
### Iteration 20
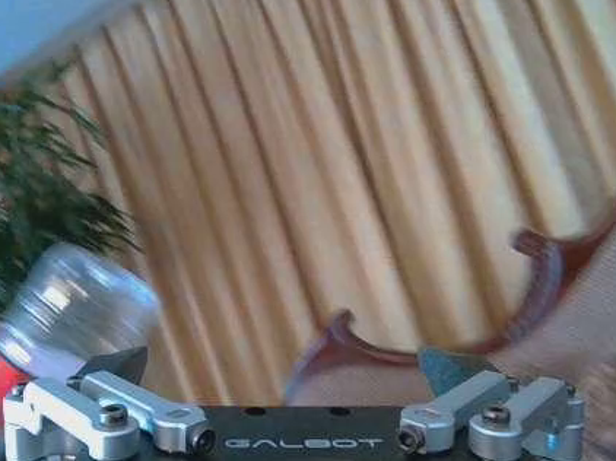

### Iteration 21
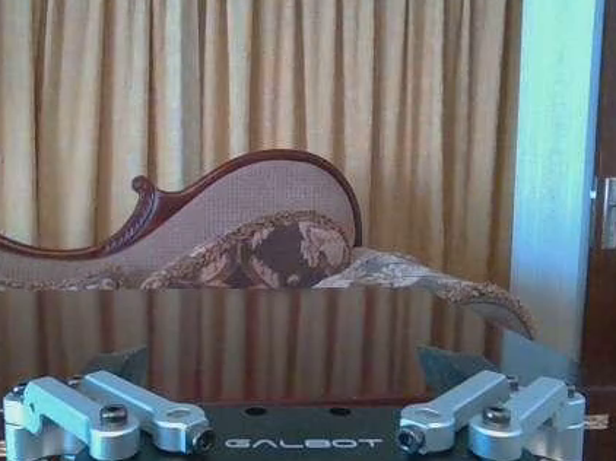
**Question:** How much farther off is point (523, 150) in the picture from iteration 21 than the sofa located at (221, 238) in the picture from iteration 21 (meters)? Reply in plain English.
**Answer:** 0.56 m farther.

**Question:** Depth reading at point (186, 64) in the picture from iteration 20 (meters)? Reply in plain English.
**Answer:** Close to 2.41 m.

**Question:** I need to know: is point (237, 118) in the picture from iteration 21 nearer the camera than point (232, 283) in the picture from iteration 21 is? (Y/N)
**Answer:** N

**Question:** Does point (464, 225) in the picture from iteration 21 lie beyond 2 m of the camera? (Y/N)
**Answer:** Y

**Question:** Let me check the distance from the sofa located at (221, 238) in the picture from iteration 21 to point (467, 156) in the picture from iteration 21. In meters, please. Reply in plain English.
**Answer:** About 1.55 m.

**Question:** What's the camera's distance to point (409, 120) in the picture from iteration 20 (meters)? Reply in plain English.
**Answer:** I'd estimate 2.12 m.

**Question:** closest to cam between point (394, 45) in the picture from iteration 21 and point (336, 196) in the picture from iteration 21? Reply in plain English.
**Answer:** Closer: point (336, 196) in the picture from iteration 21

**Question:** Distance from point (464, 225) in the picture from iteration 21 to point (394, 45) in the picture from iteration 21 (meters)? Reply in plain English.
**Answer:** It's about 0.95 m.

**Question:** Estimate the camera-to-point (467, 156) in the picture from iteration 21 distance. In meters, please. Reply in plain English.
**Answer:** 2.91 m, roughly.

